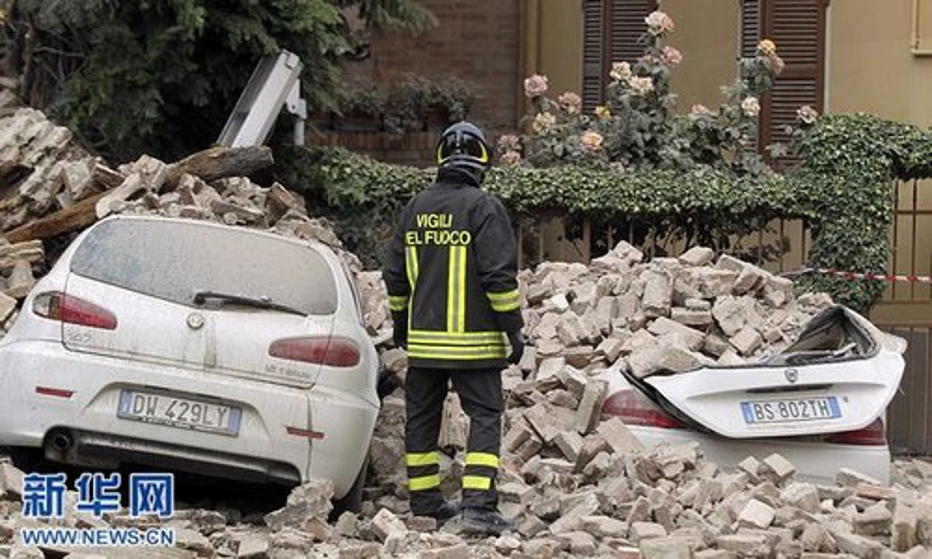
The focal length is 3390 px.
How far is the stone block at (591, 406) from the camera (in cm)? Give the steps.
Edge pixels: (598, 379), (582, 434)
Physical size ≈ 28.8 cm
Apparent size = √((598 − 582)² + (434 − 379)²) = 57 px
Distance from the camera = focal length × physical size ÷ apparent size = 3390 × 28.8 ÷ 57 = 1712.8 cm
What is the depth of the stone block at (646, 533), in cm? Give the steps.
Edge pixels: (629, 537), (666, 530)
Physical size ≈ 15.8 cm
Apparent size = √((666 − 629)² + (537 − 530)²) = 38 px
Distance from the camera = focal length × physical size ÷ apparent size = 3390 × 15.8 ÷ 38 = 1409.5 cm
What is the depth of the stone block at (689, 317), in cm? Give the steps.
Edge pixels: (670, 315), (713, 320)
Physical size ≈ 24.3 cm
Apparent size = √((713 − 670)² + (320 − 315)²) = 43 px
Distance from the camera = focal length × physical size ÷ apparent size = 3390 × 24.3 ÷ 43 = 1915.7 cm
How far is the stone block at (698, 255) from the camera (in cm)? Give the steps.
Edge pixels: (680, 255), (711, 260)
Physical size ≈ 19.4 cm
Apparent size = √((711 − 680)² + (260 − 255)²) = 31 px
Distance from the camera = focal length × physical size ÷ apparent size = 3390 × 19.4 ÷ 31 = 2121.5 cm
